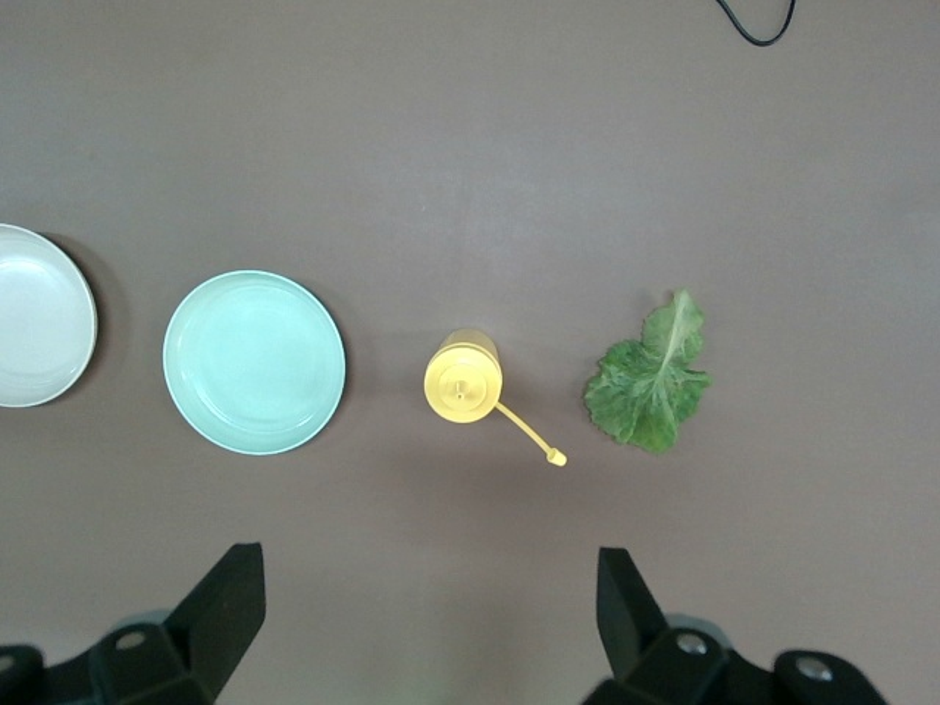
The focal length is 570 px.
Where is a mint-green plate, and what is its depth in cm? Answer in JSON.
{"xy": [253, 345], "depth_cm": 61.7}
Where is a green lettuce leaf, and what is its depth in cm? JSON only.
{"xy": [644, 389], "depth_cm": 59.2}
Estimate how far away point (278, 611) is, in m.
0.666
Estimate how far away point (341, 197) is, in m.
0.600
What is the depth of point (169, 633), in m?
0.113
